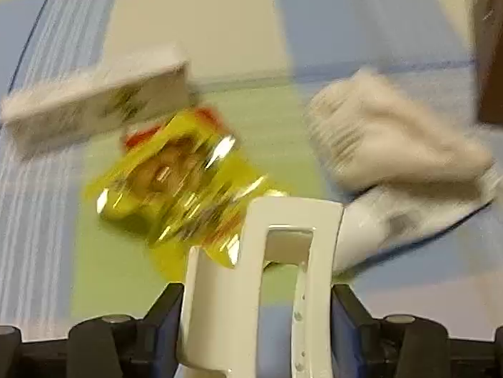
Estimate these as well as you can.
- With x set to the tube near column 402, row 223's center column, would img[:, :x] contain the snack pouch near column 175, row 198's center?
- yes
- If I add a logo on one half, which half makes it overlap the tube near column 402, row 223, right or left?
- right
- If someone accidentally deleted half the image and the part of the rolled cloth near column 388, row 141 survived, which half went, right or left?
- left
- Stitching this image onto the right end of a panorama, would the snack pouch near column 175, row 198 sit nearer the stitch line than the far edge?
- yes
